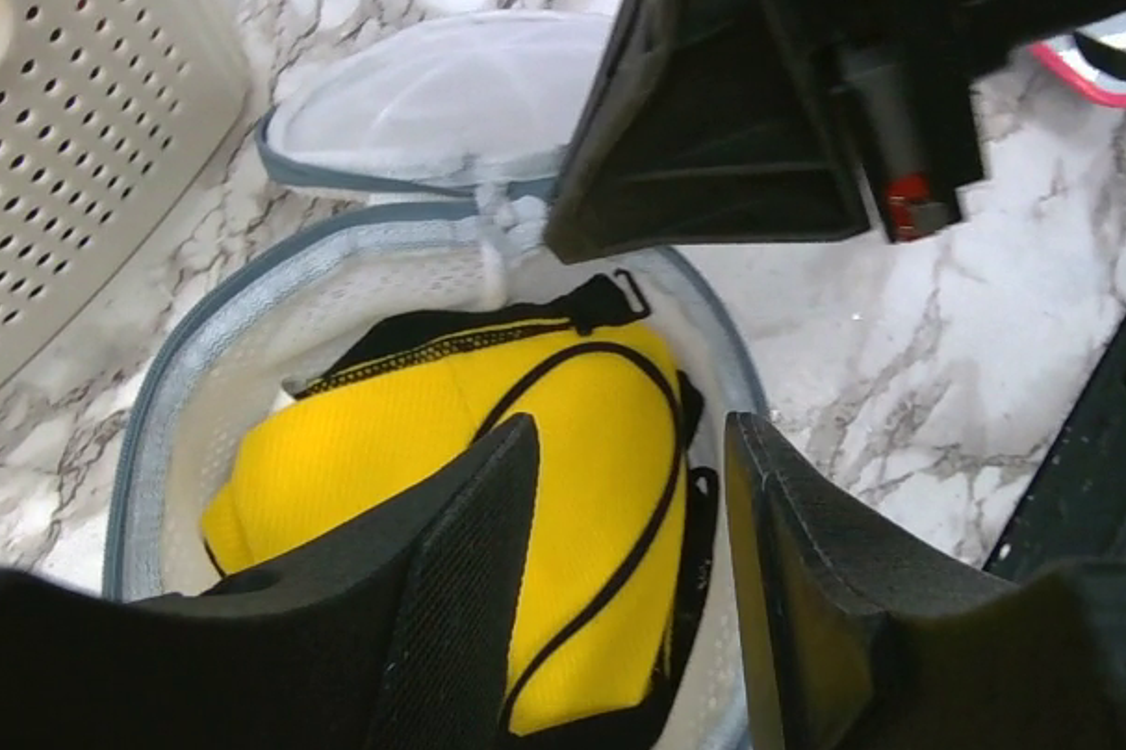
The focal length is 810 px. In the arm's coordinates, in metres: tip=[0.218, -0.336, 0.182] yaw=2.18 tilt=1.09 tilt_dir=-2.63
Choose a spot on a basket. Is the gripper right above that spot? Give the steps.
Basket: at (52, 129)
Spot straight below the gripper: (584, 453)
Error right in the image ≈ -0.147 m
Error up in the image ≈ 0.085 m
Image right, in the arm's axes = (cos(yaw), sin(yaw)) = (cos(2.18), sin(2.18)) = (-0.572, 0.820)
Image up, in the arm's axes = (-sin(yaw), cos(yaw)) = (-0.820, -0.572)
Move = error right × image right + error up × image up = -0.147 × (-0.572, 0.820) + 0.085 × (-0.820, -0.572) = (0.014, -0.169) m
Target = tip + move = (0.218, -0.336) + (0.014, -0.169) = (0.232, -0.505) m
Length of the move = √(0.014² + (-0.169)²) = 0.170 m
Lined up (within 0.02 m)? 0.170 ≥ 0.02, so no
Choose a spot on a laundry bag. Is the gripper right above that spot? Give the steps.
Laundry bag: at (429, 125)
Spot straight below the gripper: (584, 453)
Error right in the image ≈ -0.048 m
Error up in the image ≈ 0.093 m
Image right, in the arm's axes = (cos(yaw), sin(yaw)) = (cos(2.18), sin(2.18)) = (-0.572, 0.820)
Image up, in the arm's axes = (-sin(yaw), cos(yaw)) = (-0.820, -0.572)
Move = error right × image right + error up × image up = -0.048 × (-0.572, 0.820) + 0.093 × (-0.820, -0.572) = (-0.049, -0.093) m
Target = tip + move = (0.218, -0.336) + (-0.049, -0.093) = (0.169, -0.429) m
Length of the move = √((-0.049)² + (-0.093)²) = 0.105 m
Lined up (within 0.02 m)? 0.105 ≥ 0.02, so no
